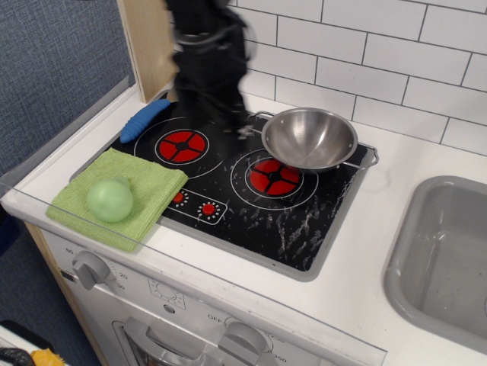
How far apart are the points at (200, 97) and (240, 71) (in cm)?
4.2
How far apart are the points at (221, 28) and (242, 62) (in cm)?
3.9
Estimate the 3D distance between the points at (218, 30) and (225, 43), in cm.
1.5
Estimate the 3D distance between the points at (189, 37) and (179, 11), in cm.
1.9
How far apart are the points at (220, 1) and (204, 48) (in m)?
0.036
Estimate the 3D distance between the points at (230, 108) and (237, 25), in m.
0.064
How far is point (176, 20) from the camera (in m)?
0.340
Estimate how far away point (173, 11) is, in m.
0.335
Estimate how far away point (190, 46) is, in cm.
34.1
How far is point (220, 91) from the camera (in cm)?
36.8
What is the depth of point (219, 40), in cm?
35.3
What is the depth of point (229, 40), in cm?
35.8
